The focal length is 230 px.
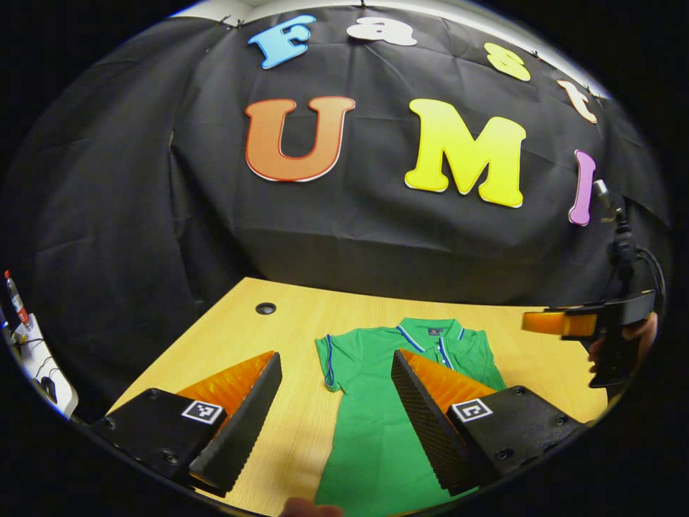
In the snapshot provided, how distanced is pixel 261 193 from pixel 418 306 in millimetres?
559

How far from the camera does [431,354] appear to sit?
0.41 metres

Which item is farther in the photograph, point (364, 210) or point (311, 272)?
point (311, 272)

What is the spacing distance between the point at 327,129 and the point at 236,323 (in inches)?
22.92

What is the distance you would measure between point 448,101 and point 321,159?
404 millimetres

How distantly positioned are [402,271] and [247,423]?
0.57 m

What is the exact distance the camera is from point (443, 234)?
54.3 centimetres

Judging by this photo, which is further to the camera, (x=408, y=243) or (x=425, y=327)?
(x=408, y=243)

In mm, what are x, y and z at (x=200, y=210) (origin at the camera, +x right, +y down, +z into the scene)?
(-431, -165, 579)

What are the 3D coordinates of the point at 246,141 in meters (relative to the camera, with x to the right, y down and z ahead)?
(-0.278, -0.380, 0.534)

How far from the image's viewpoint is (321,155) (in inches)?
21.00

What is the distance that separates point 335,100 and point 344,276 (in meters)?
0.56

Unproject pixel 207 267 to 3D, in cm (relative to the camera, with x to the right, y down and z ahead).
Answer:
(-44.5, 3.2, 65.3)

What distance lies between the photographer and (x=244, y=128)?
0.52 m

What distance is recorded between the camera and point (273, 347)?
1.321ft

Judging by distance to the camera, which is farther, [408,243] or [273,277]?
[273,277]

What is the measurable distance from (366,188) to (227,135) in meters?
0.45

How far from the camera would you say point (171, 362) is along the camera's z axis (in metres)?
0.30

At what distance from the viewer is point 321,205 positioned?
22.61 inches

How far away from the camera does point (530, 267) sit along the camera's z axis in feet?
1.75

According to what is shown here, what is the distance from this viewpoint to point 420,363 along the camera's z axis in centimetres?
12.2
